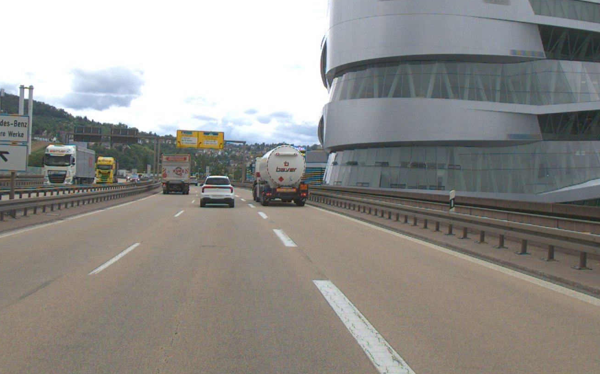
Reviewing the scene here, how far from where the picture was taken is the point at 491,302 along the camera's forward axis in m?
9.83

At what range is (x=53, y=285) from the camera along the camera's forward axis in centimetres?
1031

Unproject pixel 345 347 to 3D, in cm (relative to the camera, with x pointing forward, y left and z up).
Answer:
(698, -42, -142)

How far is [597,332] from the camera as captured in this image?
8043 mm

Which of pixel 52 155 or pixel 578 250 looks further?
pixel 52 155

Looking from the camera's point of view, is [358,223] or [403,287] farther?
[358,223]

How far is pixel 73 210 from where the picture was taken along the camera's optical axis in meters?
30.9

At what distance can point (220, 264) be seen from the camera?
13.5 m

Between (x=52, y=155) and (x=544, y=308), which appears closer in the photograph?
(x=544, y=308)

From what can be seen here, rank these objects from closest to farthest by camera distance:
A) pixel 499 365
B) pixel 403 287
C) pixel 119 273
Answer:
pixel 499 365, pixel 403 287, pixel 119 273

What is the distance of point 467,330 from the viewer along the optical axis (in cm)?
802

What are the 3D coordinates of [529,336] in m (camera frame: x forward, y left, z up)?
(7.76, -2.33, -1.45)

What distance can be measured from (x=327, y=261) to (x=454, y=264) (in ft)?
7.84

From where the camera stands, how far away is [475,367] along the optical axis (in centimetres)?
638

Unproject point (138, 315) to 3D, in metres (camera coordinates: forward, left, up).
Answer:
(8.24, 1.80, -1.38)

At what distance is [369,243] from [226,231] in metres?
5.11

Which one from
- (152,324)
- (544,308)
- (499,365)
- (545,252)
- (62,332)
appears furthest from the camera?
(545,252)

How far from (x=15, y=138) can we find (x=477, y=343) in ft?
67.5

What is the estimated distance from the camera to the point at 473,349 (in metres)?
7.10

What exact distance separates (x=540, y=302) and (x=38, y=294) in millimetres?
6554

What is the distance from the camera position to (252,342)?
23.0 ft

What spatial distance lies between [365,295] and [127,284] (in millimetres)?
3416

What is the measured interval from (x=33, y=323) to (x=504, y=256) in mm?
10147
